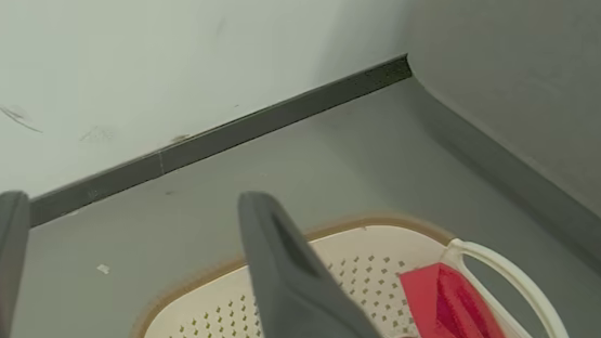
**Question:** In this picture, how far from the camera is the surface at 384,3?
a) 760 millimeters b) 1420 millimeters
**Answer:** a) 760 millimeters

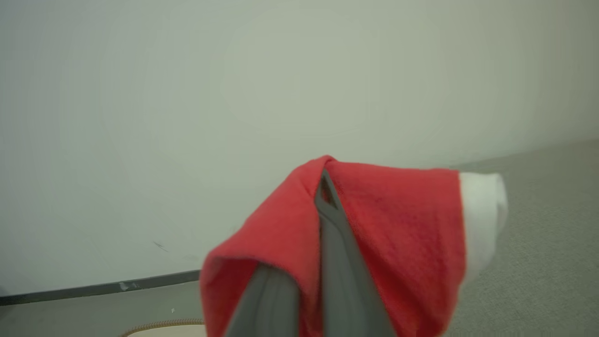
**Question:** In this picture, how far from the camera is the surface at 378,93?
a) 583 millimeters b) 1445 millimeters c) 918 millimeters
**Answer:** a) 583 millimeters

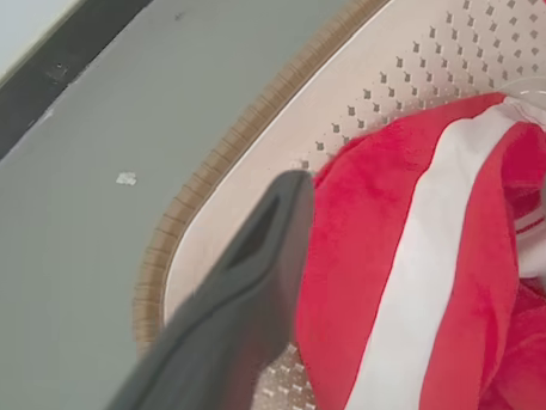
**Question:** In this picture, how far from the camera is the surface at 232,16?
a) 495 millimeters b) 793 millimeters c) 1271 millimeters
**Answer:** a) 495 millimeters

